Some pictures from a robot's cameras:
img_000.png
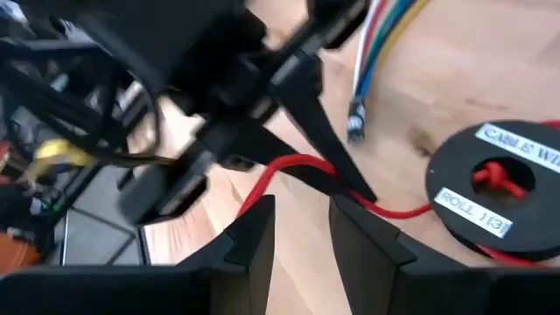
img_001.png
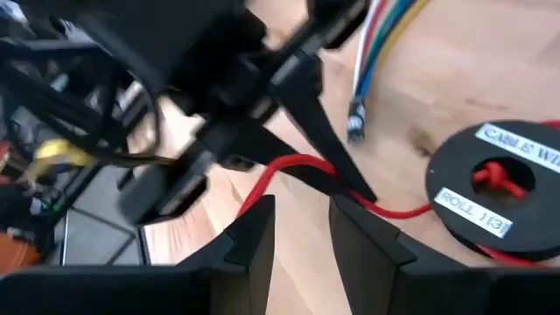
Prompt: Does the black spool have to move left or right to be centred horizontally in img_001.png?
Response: Left

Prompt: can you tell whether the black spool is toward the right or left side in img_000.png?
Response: Right

